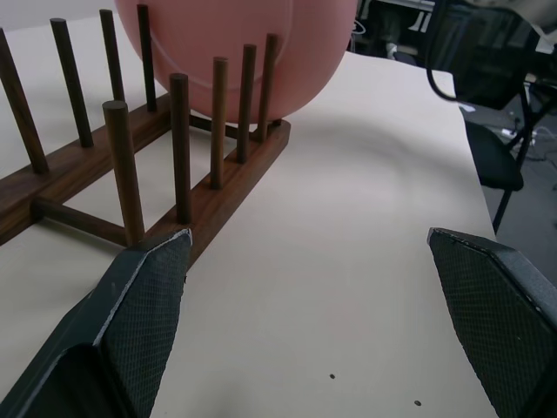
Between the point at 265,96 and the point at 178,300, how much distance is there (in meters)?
0.197

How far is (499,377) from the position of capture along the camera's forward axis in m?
0.071

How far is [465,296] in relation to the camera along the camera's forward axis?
3.33 inches

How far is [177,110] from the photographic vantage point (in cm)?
15.3

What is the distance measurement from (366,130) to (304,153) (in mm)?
98

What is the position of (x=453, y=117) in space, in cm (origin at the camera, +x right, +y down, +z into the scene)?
(22.3, -11.9, 43.6)

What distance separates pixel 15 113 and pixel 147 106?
0.117 m

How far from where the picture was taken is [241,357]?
152 millimetres

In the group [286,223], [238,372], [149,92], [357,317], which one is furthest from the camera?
[149,92]

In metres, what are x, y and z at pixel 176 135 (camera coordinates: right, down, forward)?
(-0.048, -0.035, 0.160)

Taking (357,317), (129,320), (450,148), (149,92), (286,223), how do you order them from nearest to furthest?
(129,320)
(357,317)
(286,223)
(149,92)
(450,148)

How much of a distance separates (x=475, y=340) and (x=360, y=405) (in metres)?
0.081

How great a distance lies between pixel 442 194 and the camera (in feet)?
0.944

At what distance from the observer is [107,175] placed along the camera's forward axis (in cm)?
24.5

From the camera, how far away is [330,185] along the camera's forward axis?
27.4 centimetres

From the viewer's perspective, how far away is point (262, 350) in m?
0.156

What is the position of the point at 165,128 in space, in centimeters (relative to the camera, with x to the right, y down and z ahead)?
(-10.0, -7.3, 30.4)

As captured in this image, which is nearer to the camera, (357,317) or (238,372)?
(238,372)

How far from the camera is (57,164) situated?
22.0cm

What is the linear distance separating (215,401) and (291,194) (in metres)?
0.154

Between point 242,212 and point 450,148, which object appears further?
point 450,148

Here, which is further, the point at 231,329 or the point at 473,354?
the point at 231,329

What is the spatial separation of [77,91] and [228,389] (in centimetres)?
19.8
